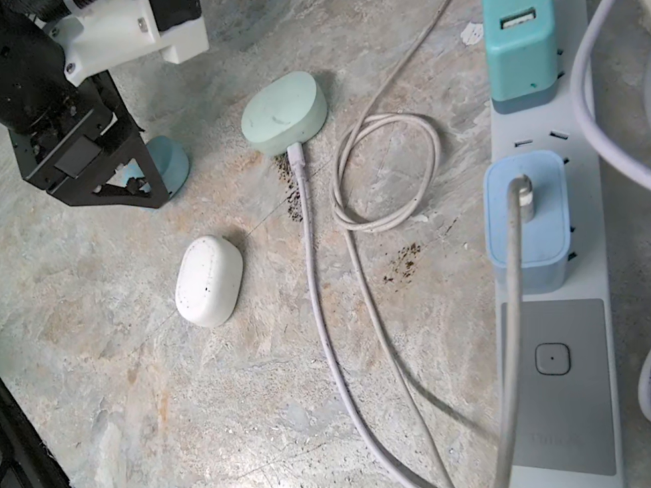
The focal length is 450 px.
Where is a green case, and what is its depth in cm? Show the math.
Position in the image: (283, 113)
Edge pixels: (244, 138), (323, 92)
Size in the image = √((323 - 244)² + (138 - 92)²) = 91 px
Physical size ≈ 5.9 cm
Distance = focal length · physical size / size in the image = 450 · 5.9 / 91 = 29.2 cm
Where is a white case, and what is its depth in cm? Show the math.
Position in the image: (207, 281)
Edge pixels: (178, 273), (240, 289)
Size in the image = √((240 - 178)² + (289 - 273)²) = 64 px
Physical size ≈ 4.4 cm
Distance = focal length · physical size / size in the image = 450 · 4.4 / 64 = 30.9 cm
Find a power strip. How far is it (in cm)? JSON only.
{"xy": [560, 396], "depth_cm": 18.4}
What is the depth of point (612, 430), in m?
0.173
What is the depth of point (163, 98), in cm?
40.6
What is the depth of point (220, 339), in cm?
31.6
